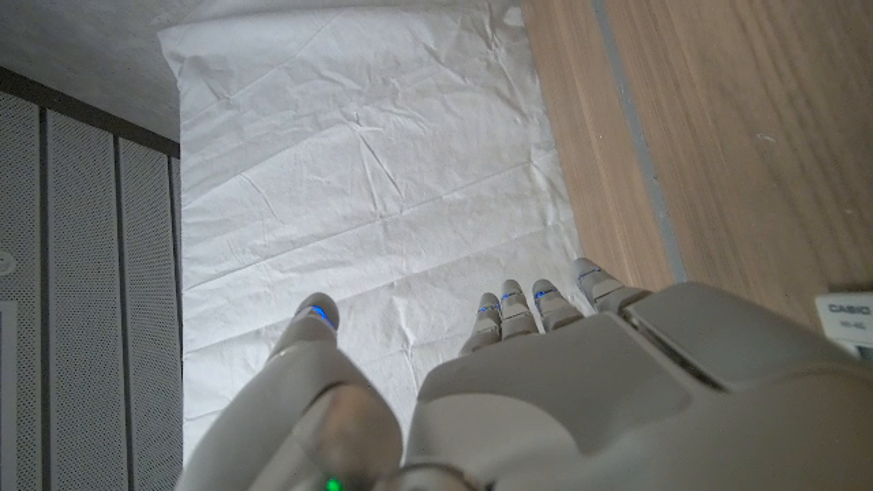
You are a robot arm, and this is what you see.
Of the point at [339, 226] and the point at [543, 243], the point at [339, 226] is higher.
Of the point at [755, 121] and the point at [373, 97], the point at [755, 121] is lower.
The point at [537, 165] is 3.7 cm above the table.
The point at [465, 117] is 13.7 cm above the table.
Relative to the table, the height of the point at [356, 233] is 38.4 cm.
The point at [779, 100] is 0.0 cm above the table.
